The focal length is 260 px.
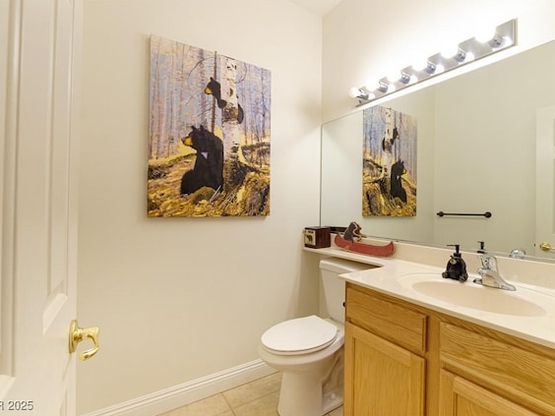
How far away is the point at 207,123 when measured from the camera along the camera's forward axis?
1.64m

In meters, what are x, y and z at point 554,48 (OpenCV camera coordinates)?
(1.11, -0.64, 0.99)

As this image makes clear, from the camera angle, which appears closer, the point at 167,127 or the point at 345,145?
the point at 167,127

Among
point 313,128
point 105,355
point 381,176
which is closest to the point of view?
point 105,355

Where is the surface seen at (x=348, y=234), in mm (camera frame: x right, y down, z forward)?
(510, 187, 1841)

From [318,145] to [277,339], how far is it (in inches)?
57.8

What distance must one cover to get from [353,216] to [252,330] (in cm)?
108

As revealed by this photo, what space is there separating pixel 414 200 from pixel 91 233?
5.82 feet

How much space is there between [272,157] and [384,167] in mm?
785

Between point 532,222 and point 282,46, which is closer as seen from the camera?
point 532,222

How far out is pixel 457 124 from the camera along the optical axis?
1.33m

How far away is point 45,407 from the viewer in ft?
1.43

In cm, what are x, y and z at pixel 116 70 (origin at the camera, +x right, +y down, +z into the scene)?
(-84, -72, 144)

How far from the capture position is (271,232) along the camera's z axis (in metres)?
1.92

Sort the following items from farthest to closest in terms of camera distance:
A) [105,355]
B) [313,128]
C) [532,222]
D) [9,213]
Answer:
[313,128]
[105,355]
[532,222]
[9,213]

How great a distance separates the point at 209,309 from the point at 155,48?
156 centimetres

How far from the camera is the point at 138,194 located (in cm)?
150

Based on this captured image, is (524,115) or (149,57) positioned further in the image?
(149,57)

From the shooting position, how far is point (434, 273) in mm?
1238

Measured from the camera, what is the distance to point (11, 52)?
1.01 ft

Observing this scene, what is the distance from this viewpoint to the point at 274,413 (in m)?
1.51

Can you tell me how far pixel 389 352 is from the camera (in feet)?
3.33

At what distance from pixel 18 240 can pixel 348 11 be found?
2341 millimetres
